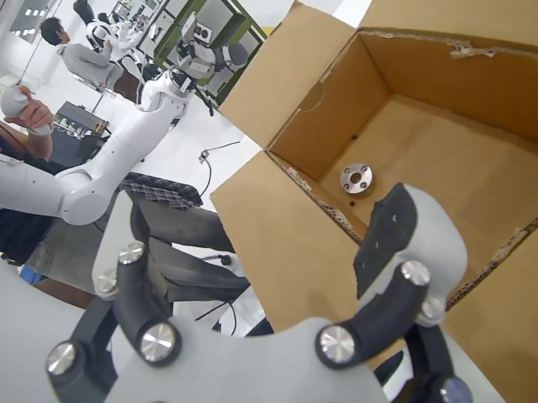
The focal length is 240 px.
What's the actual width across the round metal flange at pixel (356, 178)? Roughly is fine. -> The round metal flange at pixel (356, 178) measures 6 centimetres across.
